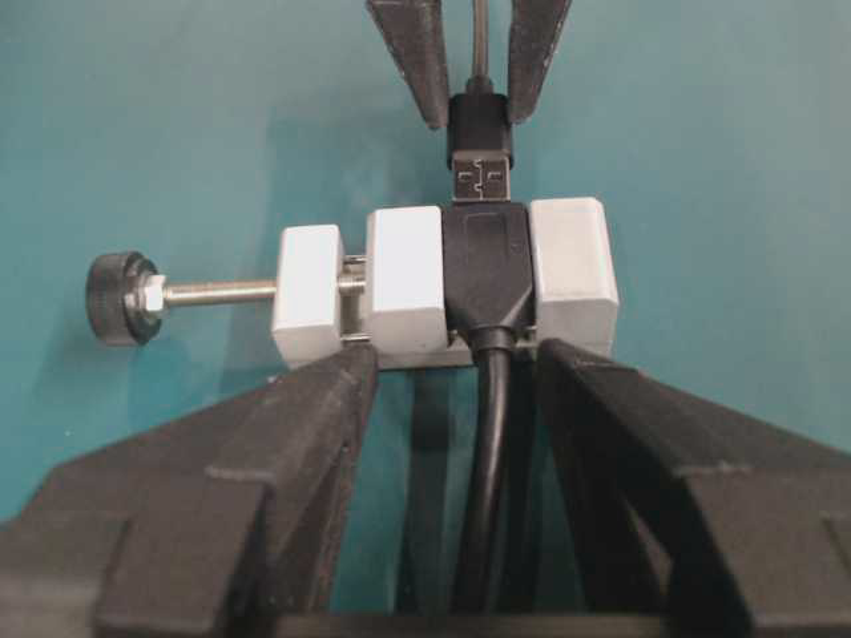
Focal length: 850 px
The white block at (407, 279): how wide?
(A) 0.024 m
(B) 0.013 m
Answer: (B) 0.013 m
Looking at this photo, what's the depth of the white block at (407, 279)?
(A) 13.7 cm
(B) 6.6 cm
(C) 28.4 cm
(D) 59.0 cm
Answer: (A) 13.7 cm
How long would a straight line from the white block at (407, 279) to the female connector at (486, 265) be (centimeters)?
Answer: 1.5 cm
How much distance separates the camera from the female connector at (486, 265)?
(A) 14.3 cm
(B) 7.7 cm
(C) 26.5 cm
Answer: (A) 14.3 cm
